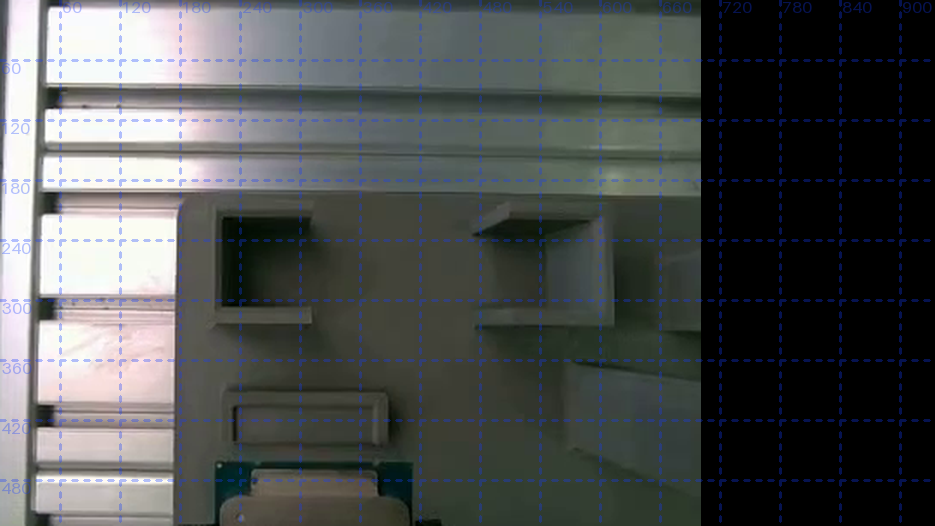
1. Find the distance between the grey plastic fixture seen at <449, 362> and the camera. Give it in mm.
approx. 254 mm
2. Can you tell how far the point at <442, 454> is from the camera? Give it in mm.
approx. 251 mm
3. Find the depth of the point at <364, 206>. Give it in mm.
approx. 255 mm
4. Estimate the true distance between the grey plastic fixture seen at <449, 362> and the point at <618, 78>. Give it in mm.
approx. 127 mm
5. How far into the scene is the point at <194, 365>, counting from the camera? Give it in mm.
approx. 242 mm
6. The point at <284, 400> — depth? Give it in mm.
approx. 236 mm
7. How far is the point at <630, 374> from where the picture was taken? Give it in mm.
approx. 219 mm
